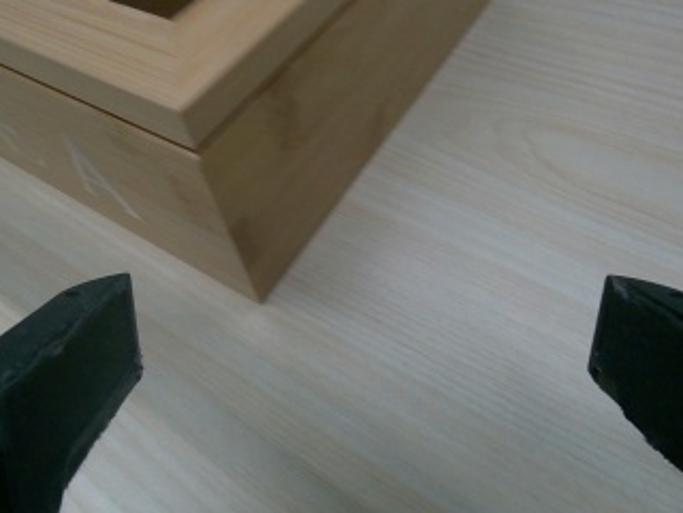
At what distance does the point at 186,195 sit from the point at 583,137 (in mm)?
168

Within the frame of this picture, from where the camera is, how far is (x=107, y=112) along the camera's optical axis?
113mm

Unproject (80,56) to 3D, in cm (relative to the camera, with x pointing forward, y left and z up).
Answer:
(10.5, 6.1, 4.7)

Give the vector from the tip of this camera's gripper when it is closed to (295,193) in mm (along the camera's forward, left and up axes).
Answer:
(41, 19, 27)

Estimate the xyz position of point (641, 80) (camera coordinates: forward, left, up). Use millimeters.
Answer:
(219, -138, 81)

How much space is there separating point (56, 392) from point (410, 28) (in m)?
0.172

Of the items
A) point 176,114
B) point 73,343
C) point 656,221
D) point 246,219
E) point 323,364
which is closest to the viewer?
point 73,343

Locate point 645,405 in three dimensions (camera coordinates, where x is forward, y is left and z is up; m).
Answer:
(0.076, -0.049, -0.024)

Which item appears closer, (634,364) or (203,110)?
(634,364)

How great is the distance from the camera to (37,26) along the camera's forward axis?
113 millimetres

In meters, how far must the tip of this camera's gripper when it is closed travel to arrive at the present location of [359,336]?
0.050

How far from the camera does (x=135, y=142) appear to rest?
0.115 metres

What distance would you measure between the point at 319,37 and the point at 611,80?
16.3cm

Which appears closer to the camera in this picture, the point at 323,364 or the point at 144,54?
the point at 144,54

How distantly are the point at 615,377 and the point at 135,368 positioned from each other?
0.084 m

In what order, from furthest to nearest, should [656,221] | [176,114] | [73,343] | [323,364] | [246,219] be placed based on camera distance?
[656,221] → [323,364] → [246,219] → [176,114] → [73,343]

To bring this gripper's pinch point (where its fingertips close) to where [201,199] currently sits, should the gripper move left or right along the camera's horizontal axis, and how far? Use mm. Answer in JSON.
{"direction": "left", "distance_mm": 41}

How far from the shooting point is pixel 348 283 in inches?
6.65

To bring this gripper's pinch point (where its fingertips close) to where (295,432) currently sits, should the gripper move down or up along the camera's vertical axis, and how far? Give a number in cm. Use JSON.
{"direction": "down", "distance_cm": 4.8}

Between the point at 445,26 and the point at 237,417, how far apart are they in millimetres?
188

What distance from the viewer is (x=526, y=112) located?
0.211 m

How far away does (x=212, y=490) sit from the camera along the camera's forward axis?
134mm

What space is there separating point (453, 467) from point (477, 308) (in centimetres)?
5.2

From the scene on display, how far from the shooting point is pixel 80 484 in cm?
13.6

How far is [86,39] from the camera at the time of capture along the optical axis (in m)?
0.108

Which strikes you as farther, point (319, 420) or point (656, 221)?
point (656, 221)

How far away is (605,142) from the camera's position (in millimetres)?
199
